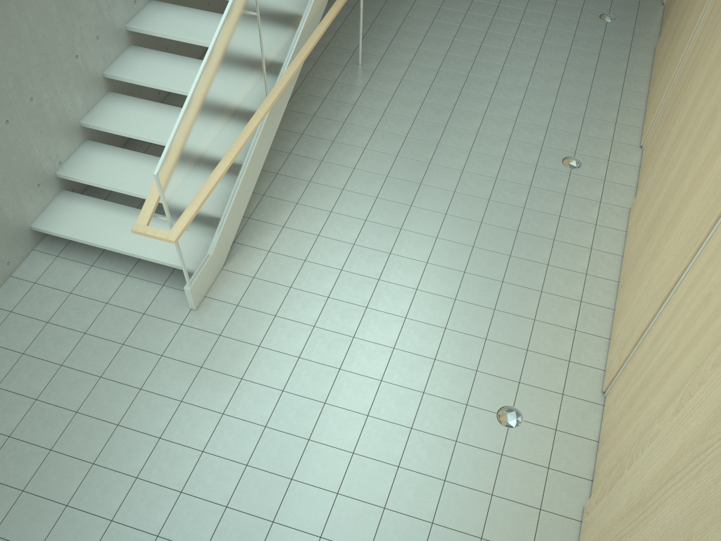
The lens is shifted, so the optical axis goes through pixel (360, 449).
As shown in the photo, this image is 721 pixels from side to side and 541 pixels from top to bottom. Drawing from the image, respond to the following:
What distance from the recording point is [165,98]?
608 cm

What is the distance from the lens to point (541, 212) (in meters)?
5.37

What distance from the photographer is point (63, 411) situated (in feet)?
13.7

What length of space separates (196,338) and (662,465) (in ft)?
10.9

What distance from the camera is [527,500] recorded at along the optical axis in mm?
3940

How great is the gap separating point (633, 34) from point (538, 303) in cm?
459

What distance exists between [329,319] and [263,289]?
0.61 metres

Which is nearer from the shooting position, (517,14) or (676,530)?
(676,530)

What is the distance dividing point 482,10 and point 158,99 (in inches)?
159

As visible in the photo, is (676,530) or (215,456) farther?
(215,456)

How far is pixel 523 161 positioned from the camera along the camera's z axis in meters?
5.72

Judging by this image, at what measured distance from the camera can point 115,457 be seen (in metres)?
4.02

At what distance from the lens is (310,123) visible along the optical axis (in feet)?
19.5

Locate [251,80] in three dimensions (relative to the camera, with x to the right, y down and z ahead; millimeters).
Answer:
(-827, -2785, 4517)

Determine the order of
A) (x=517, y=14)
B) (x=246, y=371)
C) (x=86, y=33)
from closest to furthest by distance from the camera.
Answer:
1. (x=246, y=371)
2. (x=86, y=33)
3. (x=517, y=14)

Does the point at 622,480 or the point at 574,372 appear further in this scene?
the point at 574,372

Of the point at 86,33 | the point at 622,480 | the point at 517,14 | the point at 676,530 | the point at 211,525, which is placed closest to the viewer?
the point at 676,530

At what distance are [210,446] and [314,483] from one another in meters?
0.77

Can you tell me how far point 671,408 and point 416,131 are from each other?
14.3 ft

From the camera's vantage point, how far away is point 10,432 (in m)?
4.10

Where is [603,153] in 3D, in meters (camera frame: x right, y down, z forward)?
(2.36, -2.87, 5.81)

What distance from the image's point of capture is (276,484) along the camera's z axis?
13.0ft

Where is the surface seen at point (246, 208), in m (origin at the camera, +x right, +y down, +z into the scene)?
(-1.01, -2.13, 5.29)
